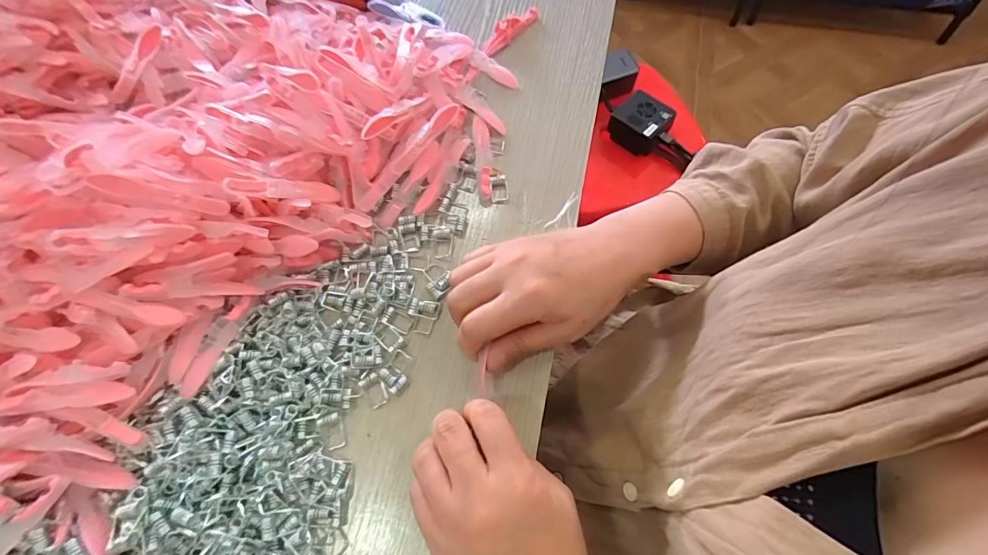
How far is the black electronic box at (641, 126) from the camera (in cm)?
69.5
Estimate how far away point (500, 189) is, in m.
0.350
